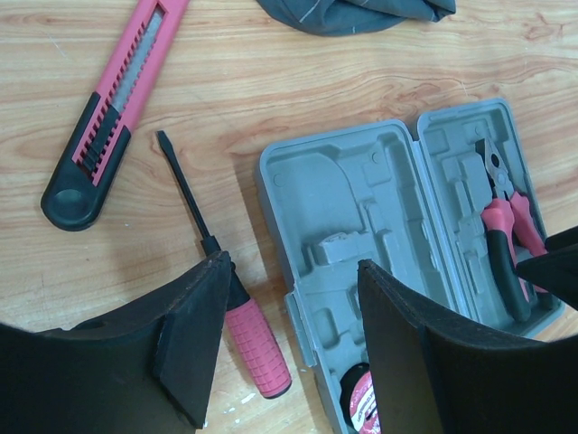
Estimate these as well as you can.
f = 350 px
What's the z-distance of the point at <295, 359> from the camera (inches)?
8.7
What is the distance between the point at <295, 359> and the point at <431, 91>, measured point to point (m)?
0.245
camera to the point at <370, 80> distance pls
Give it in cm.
27.5
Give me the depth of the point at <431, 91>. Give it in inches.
12.0
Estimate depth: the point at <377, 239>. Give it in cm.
24.3
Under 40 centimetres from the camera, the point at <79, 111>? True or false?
True
